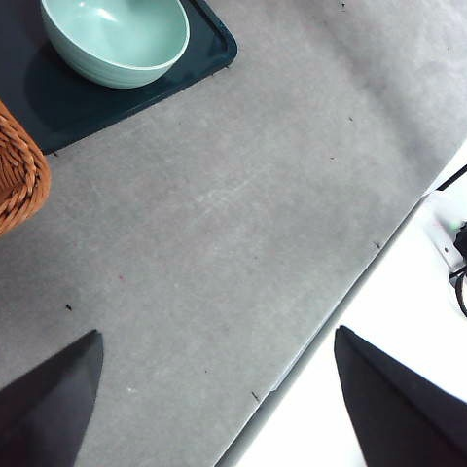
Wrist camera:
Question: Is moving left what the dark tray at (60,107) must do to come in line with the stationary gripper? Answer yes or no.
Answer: No.

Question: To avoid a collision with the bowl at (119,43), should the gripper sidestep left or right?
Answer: right

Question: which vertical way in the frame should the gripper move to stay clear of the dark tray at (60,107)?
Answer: down

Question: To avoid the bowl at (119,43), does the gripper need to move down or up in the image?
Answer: down

